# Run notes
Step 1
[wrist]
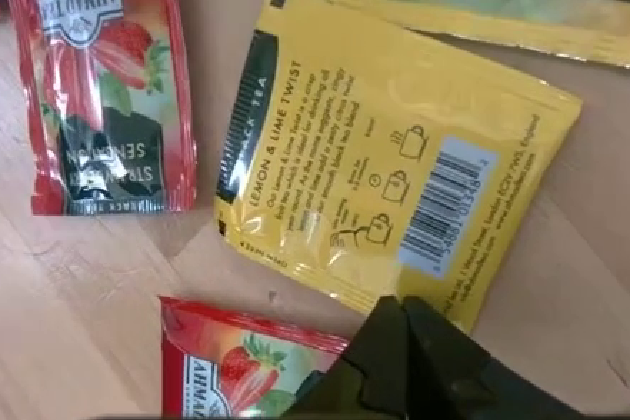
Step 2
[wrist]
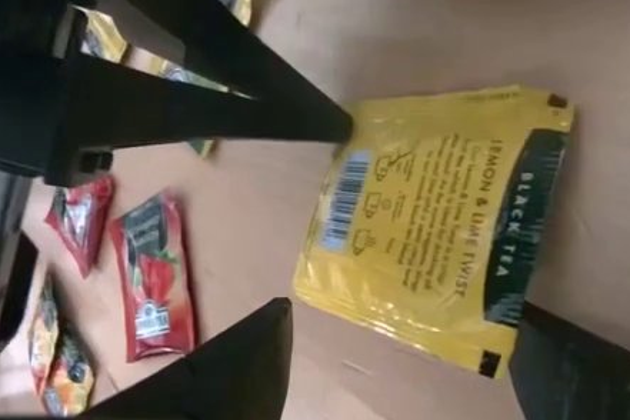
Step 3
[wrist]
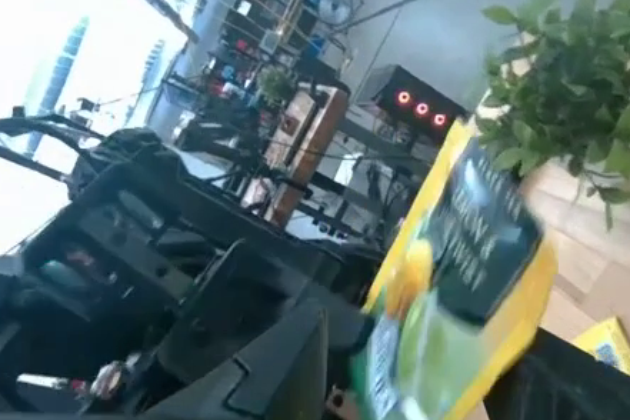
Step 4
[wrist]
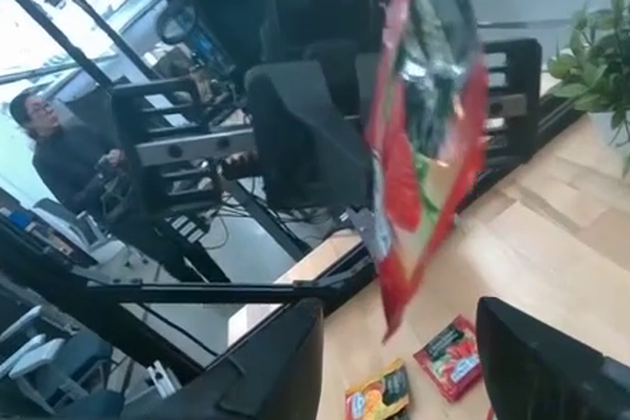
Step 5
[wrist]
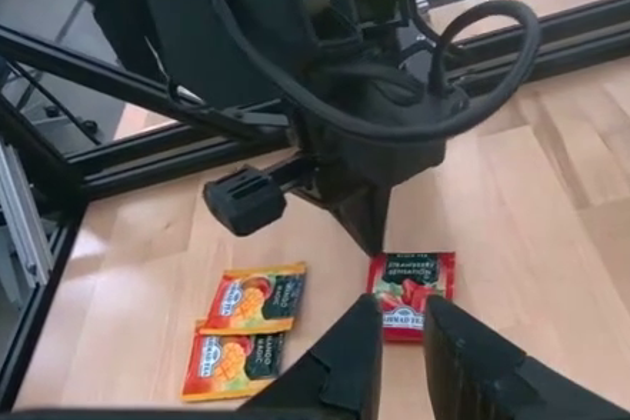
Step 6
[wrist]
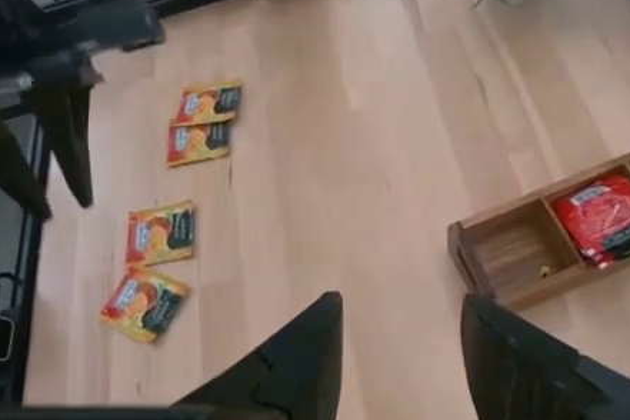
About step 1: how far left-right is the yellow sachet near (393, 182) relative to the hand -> 3 millimetres to the left
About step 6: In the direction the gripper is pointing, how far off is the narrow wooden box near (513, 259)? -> 284 millimetres
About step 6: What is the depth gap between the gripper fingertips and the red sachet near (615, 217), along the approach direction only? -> 246 millimetres
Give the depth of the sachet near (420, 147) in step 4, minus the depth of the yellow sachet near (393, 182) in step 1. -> -23 millimetres
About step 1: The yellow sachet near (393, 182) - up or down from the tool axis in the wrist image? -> Up
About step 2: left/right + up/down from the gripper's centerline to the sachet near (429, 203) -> 7 millimetres to the right / 24 millimetres up
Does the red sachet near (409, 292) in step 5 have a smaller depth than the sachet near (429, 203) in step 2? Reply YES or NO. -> NO
